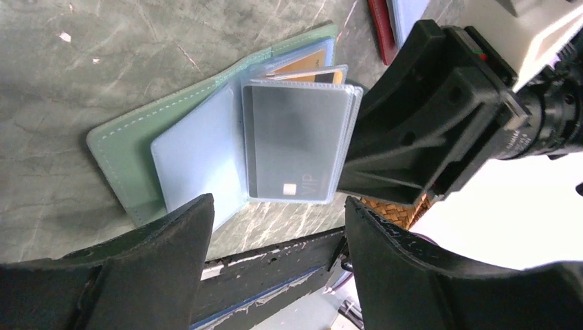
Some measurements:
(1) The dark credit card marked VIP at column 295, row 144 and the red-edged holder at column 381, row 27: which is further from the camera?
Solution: the red-edged holder
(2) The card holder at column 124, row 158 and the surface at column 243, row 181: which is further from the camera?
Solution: the surface at column 243, row 181
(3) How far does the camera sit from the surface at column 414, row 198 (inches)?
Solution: around 7.9 in
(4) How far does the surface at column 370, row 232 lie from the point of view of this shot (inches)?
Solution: around 4.0 in
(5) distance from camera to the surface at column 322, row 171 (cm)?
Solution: around 18.4 cm
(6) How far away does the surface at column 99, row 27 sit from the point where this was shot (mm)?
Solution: around 101 mm
